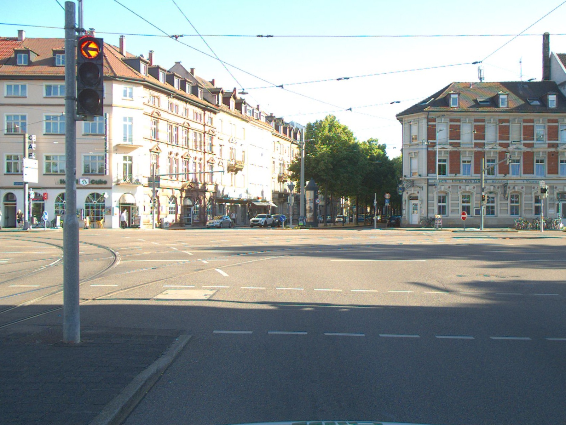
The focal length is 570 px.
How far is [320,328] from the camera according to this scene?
23.8ft

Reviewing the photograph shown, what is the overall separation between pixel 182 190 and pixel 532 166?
3881 cm

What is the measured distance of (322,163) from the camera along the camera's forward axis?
66.1 m

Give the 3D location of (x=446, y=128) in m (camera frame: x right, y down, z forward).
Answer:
(16.67, -8.16, 57.33)

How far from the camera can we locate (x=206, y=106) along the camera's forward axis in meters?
73.1

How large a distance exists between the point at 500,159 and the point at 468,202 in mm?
5227

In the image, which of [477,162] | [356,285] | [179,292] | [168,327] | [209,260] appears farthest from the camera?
[477,162]

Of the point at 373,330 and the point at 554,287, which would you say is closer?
the point at 373,330

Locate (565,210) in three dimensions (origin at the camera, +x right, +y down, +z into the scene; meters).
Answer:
(28.87, -0.18, 57.34)

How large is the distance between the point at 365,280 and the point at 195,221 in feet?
201

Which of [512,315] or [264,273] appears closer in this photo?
[512,315]

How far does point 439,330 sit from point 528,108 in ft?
183

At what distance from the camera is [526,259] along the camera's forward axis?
1712cm

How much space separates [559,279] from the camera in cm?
1256

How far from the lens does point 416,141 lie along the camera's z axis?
58.4 meters

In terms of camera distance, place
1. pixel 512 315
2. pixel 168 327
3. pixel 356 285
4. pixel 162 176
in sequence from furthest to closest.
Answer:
1. pixel 162 176
2. pixel 356 285
3. pixel 512 315
4. pixel 168 327

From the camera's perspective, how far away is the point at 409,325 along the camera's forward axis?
7601 mm

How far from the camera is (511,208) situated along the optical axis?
201ft

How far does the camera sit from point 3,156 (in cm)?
5818

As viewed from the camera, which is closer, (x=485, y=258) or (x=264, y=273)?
(x=264, y=273)

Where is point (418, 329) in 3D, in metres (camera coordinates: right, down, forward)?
(1.75, 1.44, 7.31)

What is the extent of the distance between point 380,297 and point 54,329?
527cm

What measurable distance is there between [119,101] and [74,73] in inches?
2145
